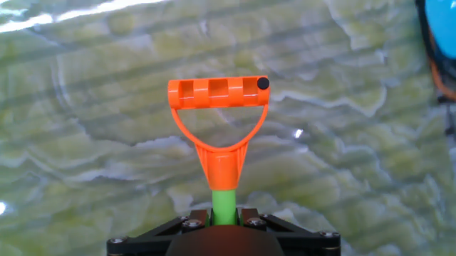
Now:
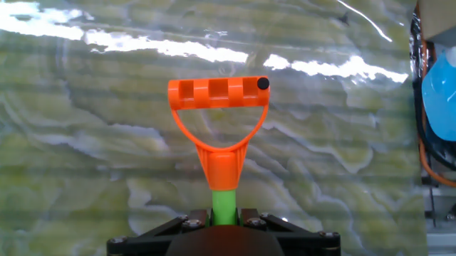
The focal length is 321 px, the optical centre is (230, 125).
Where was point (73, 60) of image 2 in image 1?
[75, 94]
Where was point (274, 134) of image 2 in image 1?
[288, 103]
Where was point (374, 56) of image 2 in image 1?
out of view
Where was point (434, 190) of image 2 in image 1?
[451, 106]
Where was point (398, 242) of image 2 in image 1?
[424, 165]
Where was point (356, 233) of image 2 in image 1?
[384, 170]
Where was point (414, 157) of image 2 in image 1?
[427, 80]
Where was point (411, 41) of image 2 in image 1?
out of view
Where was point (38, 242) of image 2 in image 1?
out of view
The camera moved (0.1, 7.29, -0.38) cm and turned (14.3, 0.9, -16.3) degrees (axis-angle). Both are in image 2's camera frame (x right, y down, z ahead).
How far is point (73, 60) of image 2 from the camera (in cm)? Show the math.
Same point in image 1: (75, 94)
Lens distortion: small
With the camera's turn undone = (75, 94) rotated by (-14.3, -0.9, 16.3) degrees = (74, 130)
Parallax in y = 130 - 60 = 70 px
Pixels from centre = 130 - 125 = 5 px
Depth = (focal length * move down - pixels from centre * move ahead) / parallax = (321 * 7.29 - 5 * (-0.38)) / 70 = (2340.09 - (-1.9)) / 70 = 2341.99 / 70 = 33.5 cm
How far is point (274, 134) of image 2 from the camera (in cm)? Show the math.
Same point in image 1: (288, 103)
Lens distortion: small
With the camera's turn undone = (288, 103) rotated by (-14.3, -0.9, 16.3) degrees = (276, 200)
Parallax in y = 200 - 134 = 66 px
Pixels from centre = 200 - 125 = 75 px
Depth = (focal length * move down - pixels from centre * move ahead) / parallax = (321 * 7.29 - 75 * (-0.38)) / 66 = (2340.09 - (-28.5)) / 66 = 2368.59 / 66 = 35.9 cm
